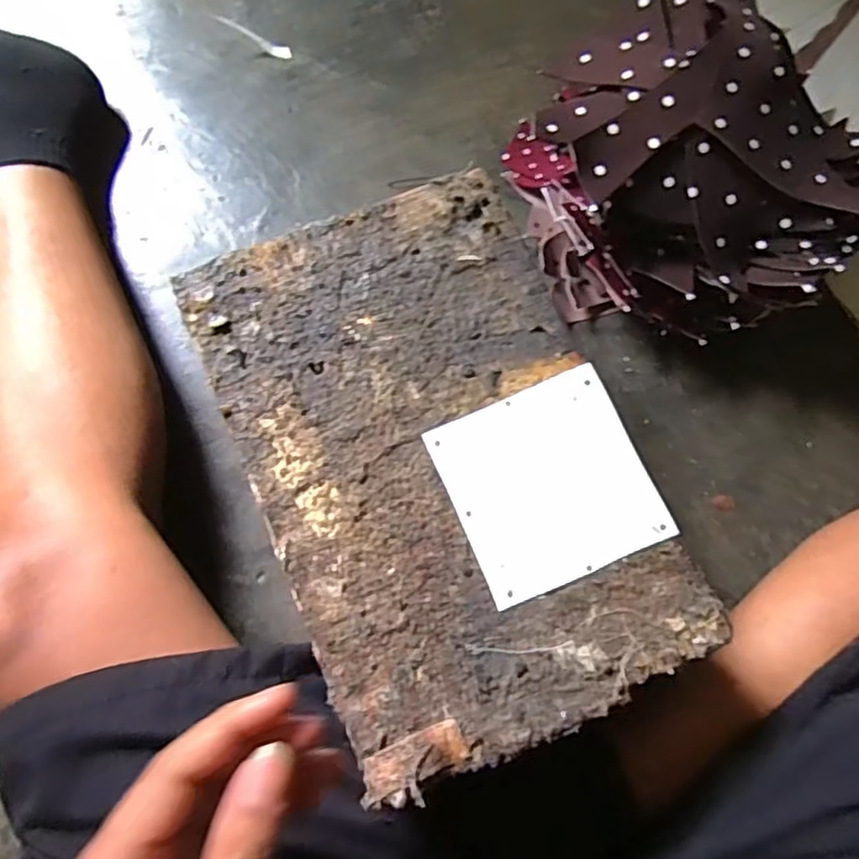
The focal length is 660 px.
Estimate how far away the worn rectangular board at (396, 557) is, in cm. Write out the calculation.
Opposite edges: (355, 210), (557, 739)
Physical size ~ 30.3 cm
Size in the image = sqrt((557 - 355)**2 + (739 - 210)**2) = 566 px
Distance = focal length * physical size / size in the image = 660 * 30.3 / 566 = 35.3 cm
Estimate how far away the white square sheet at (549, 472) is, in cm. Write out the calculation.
Opposite edges: (460, 524), (633, 447)
Physical size ~ 10.0 cm
Size in the image = sqrt((633 - 460)**2 + (524 - 447)**2) = 189 px
Distance = focal length * physical size / size in the image = 660 * 10.0 / 189 = 34.9 cm
